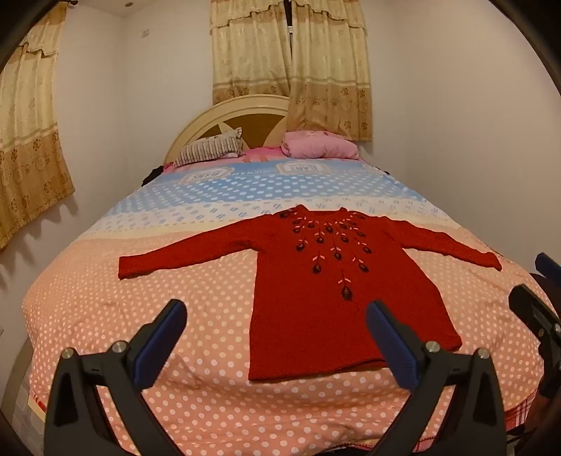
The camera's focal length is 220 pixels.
Let me know the depth of the point at (226, 253). (in inches) Leave out the unit. -> 20
Let me know the depth of the point at (254, 260). (in inches) Leave out the unit. -> 19
Let me know the depth of the point at (429, 192). (in inches) Leave out the unit. -> 64
